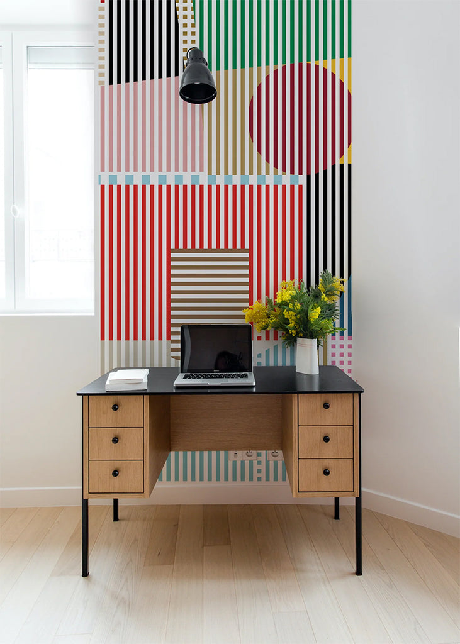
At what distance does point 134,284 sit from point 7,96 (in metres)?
1.28

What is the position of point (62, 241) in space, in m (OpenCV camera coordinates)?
(-0.97, -0.47, 2.57)

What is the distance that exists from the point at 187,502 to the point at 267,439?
0.61 m

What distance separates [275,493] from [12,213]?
2159mm

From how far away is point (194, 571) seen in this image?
6.10 ft

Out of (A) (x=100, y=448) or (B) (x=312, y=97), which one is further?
(B) (x=312, y=97)

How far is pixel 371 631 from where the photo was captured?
1519 millimetres

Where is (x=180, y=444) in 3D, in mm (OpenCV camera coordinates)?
(-257, 636, 2297)

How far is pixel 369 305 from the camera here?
2400 mm

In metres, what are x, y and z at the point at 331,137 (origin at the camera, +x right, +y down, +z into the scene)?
(0.55, -1.01, 2.42)

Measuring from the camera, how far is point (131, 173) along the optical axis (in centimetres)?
242

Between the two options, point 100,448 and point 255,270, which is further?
point 255,270

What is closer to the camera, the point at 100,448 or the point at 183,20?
the point at 100,448

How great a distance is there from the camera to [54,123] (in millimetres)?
2549

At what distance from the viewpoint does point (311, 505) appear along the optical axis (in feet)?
8.09

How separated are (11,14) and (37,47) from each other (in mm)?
182

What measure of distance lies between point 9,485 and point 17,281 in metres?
1.14

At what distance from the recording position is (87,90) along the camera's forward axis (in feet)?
8.33

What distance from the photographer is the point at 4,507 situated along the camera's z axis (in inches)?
96.6

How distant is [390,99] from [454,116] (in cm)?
36

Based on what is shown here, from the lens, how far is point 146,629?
1.54m
